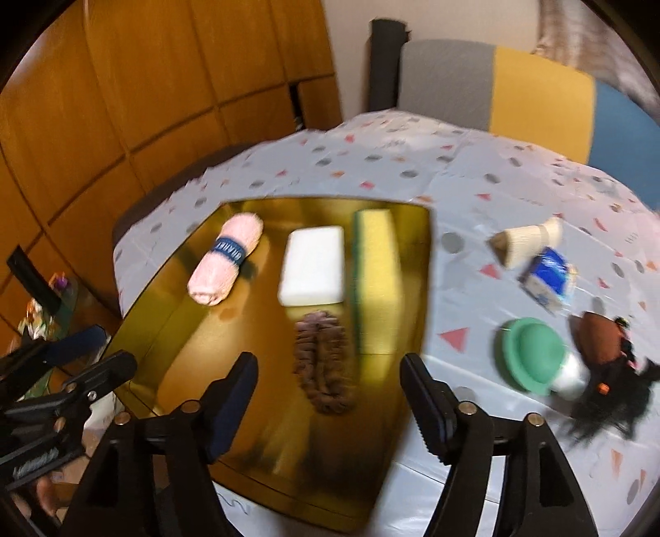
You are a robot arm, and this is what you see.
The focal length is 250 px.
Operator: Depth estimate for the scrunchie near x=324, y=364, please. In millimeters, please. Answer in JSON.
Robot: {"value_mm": 179}
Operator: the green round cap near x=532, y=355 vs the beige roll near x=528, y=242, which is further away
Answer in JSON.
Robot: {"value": "beige roll"}
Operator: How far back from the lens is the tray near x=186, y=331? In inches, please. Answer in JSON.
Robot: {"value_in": 9.7}
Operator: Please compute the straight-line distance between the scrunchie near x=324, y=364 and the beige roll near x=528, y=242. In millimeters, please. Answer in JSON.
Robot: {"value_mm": 246}
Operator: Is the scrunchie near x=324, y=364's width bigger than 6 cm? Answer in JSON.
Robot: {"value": false}
